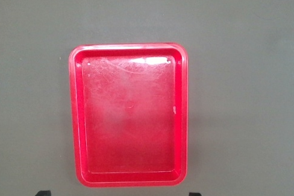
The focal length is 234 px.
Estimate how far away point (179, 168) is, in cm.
56.3
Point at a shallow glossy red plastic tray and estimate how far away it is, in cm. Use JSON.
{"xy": [129, 113], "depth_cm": 56.3}
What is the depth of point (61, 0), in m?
0.528
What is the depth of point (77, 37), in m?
0.540
